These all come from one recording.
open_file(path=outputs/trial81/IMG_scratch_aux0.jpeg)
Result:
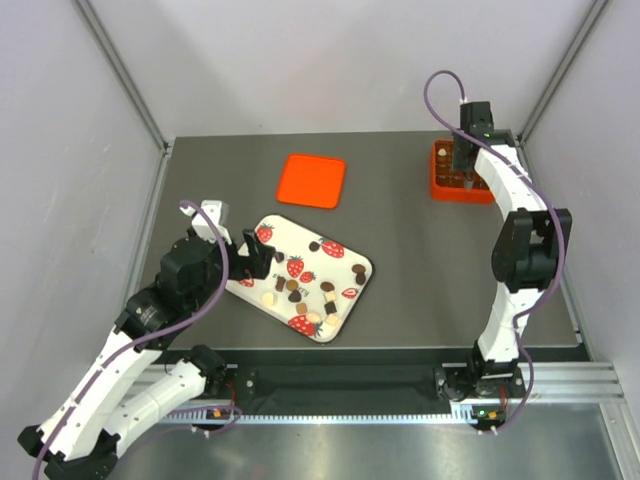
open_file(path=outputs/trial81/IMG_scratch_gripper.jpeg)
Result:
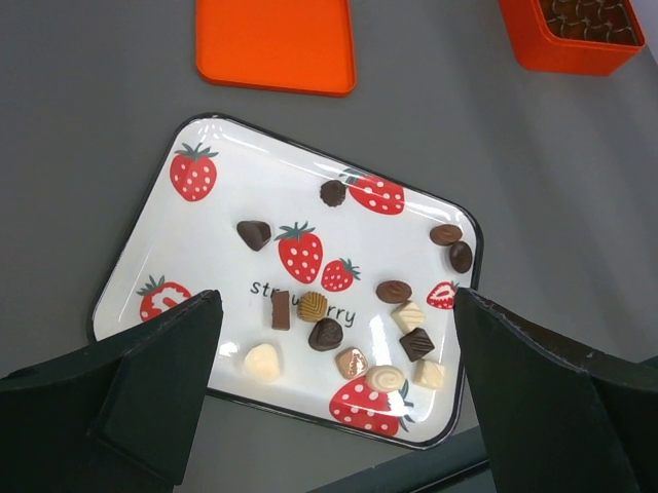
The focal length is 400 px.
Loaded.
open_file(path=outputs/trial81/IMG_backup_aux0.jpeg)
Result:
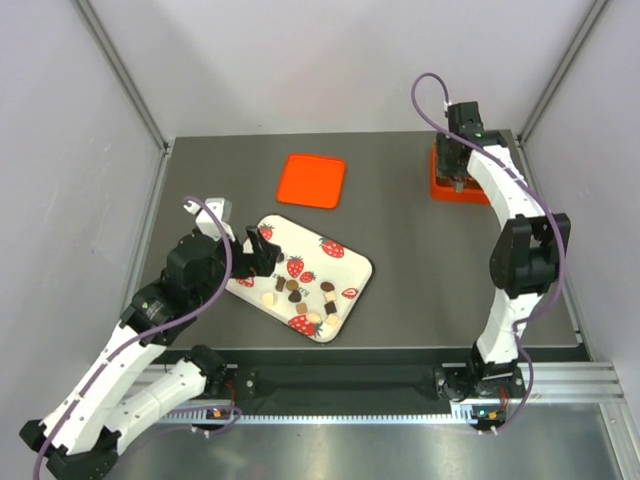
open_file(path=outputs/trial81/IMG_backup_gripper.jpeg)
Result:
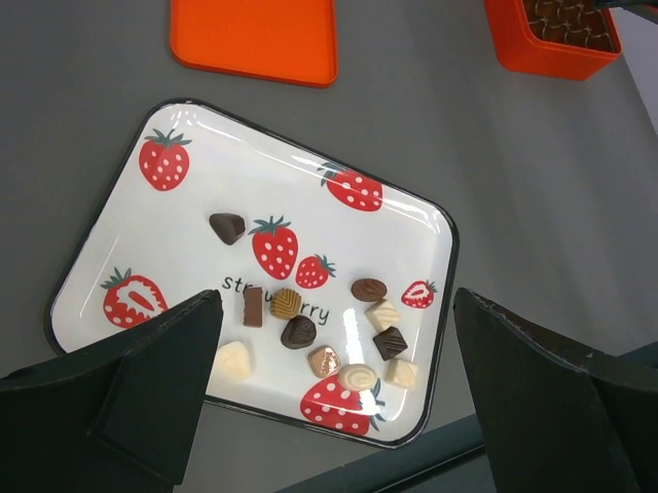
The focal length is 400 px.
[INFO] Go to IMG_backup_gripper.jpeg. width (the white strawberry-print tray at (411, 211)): 13.9 in
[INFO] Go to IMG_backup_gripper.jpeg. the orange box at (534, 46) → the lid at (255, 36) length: 14.8 in
